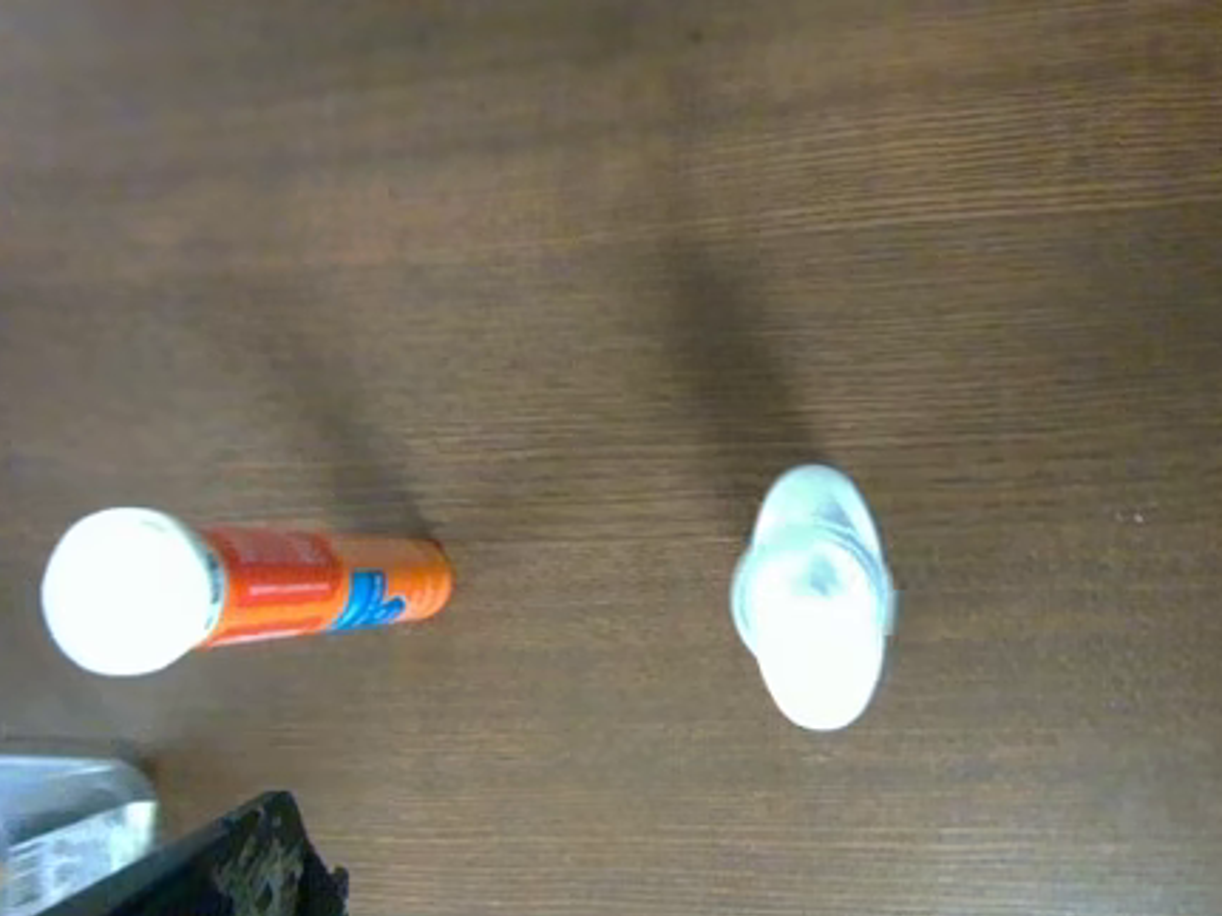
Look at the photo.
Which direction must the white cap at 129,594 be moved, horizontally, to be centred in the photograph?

Right.

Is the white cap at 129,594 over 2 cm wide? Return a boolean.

True

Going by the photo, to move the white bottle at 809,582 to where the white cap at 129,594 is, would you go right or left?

Left.

